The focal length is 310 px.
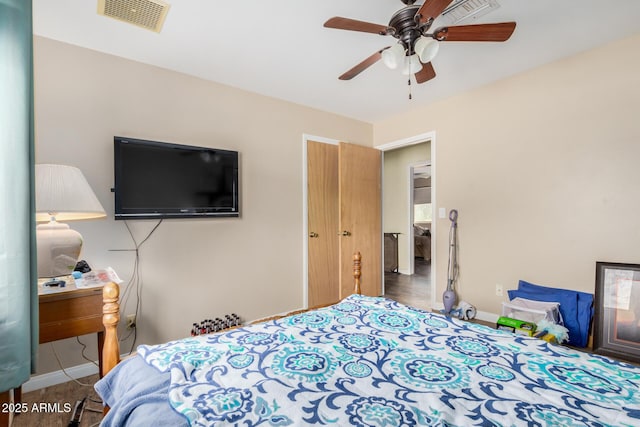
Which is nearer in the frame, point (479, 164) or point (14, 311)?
point (14, 311)

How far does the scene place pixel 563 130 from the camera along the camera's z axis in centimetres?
270

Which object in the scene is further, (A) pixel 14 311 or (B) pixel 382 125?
(B) pixel 382 125

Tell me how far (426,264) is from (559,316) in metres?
4.31

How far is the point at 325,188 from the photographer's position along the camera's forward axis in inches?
152

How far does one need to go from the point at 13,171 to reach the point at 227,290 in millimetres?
2323

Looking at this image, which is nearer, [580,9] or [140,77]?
[580,9]

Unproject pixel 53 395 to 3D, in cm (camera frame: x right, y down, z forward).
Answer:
(-180, 123, 208)

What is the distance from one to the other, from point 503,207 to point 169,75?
3395 mm

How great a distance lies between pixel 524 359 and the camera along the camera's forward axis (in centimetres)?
116

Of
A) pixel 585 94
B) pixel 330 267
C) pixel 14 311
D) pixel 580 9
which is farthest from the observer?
pixel 330 267

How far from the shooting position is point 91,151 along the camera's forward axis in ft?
7.79

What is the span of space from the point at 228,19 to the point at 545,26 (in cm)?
221

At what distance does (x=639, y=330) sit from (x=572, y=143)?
152cm

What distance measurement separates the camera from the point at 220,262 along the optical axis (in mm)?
2992

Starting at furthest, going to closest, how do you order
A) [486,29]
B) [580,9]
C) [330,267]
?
[330,267]
[580,9]
[486,29]

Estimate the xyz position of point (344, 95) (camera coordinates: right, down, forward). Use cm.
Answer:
(27, -129, 337)

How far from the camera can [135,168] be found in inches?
97.3

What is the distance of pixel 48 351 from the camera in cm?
218

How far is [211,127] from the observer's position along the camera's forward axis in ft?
9.72

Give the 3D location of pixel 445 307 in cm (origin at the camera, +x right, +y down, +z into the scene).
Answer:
(138, 103, 338)

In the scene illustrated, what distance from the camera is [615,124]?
8.00ft

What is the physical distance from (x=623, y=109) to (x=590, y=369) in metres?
2.37
